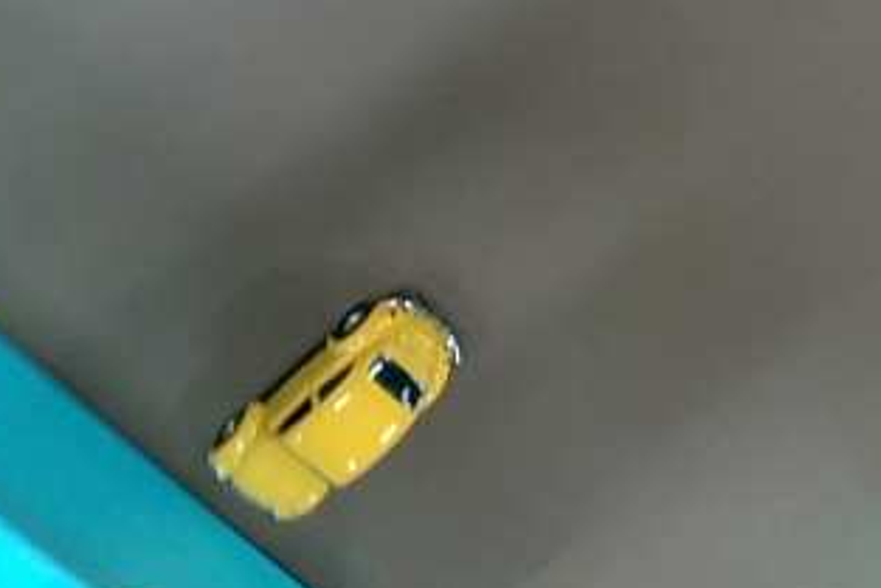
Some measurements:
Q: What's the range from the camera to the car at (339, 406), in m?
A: 0.426 m
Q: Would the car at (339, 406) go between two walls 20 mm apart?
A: no
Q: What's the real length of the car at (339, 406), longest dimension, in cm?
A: 10.7 cm
